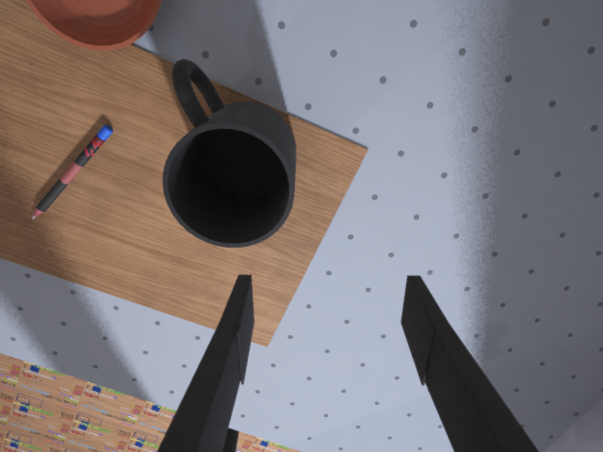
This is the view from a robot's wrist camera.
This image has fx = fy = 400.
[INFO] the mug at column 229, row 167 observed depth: 31.1 cm
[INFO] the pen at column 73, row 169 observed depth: 30.9 cm
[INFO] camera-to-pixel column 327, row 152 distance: 31.0 cm
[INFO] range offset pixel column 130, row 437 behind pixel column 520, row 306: 113.2 cm
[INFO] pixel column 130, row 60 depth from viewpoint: 28.3 cm
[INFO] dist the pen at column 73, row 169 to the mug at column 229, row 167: 12.1 cm
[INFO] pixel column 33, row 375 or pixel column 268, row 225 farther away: pixel column 33, row 375
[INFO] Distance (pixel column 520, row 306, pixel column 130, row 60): 39.2 cm
